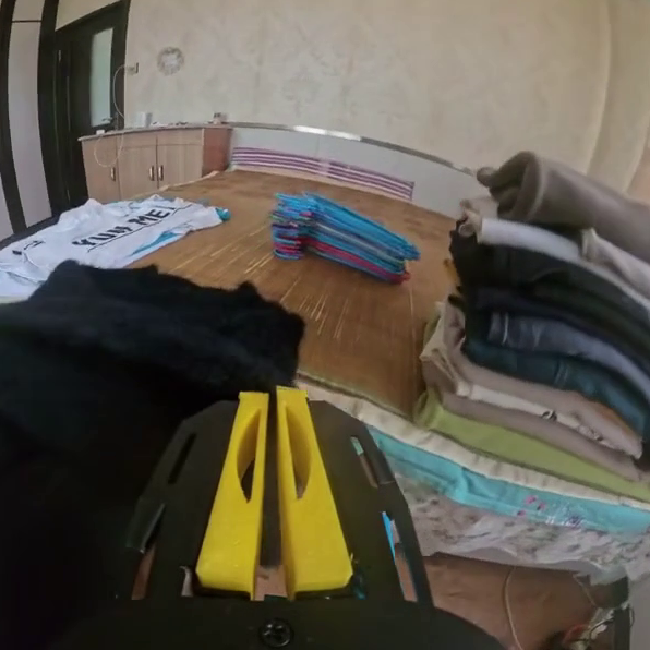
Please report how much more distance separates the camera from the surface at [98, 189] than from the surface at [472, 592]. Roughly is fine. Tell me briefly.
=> by 51 inches
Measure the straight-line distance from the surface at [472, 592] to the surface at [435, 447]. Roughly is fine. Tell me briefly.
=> Looks like 27 inches.
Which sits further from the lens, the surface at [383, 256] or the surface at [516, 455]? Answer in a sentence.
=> I'd go with the surface at [383, 256].
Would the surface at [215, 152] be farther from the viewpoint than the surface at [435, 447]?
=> Yes.
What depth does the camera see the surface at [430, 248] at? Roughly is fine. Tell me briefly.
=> Roughly 46 inches from the viewpoint.
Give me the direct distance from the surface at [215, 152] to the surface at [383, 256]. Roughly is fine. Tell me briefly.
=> Roughly 71 inches in a straight line.
